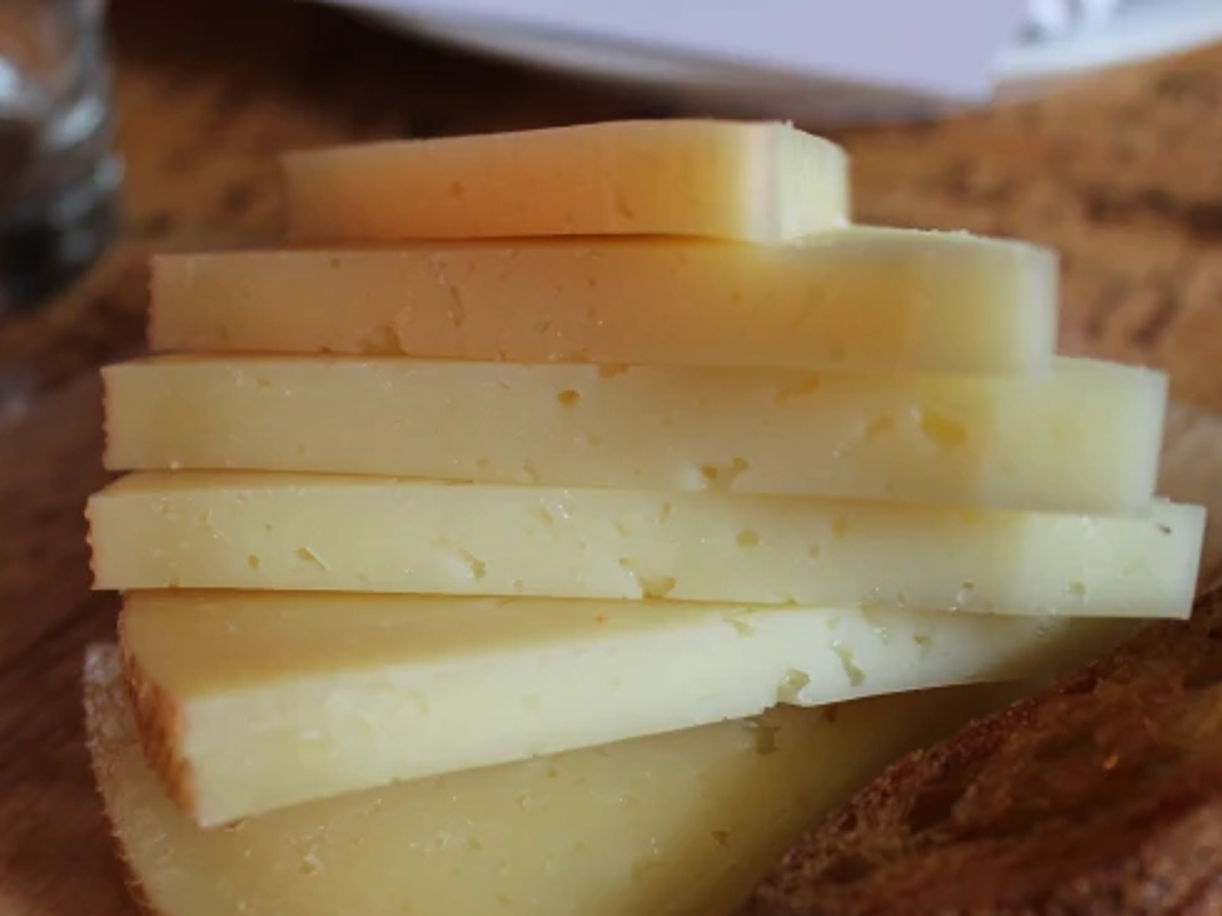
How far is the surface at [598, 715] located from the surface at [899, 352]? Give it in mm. 44 millimeters
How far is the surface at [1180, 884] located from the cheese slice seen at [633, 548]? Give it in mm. 63 millimeters
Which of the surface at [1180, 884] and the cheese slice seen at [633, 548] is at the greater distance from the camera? the cheese slice seen at [633, 548]
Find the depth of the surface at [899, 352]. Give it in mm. 249 millimeters
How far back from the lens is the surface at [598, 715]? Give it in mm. 259 millimeters
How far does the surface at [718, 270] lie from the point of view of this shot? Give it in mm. 253 millimeters
